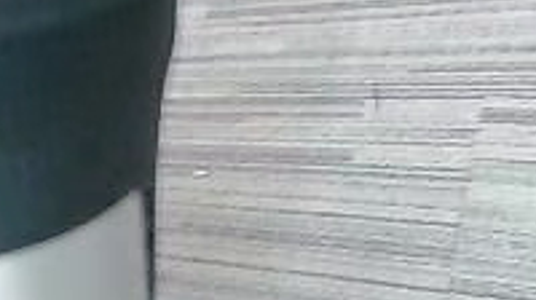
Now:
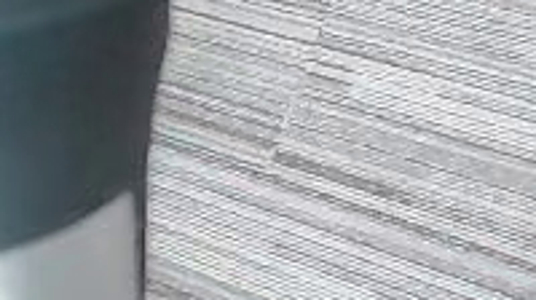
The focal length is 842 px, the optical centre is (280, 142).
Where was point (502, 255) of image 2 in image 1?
out of view
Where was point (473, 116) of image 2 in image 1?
out of view
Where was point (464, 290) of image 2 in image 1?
out of view
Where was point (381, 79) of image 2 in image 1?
out of view
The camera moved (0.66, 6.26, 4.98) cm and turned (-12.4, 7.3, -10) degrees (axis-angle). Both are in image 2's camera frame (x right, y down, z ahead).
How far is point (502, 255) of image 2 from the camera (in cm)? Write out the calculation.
Same point in image 1: out of view, so can't triangulate
Estimated depth ≈ 58.1 cm
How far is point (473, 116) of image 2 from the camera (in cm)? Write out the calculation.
Same point in image 1: out of view, so can't triangulate
Estimated depth ≈ 61.8 cm
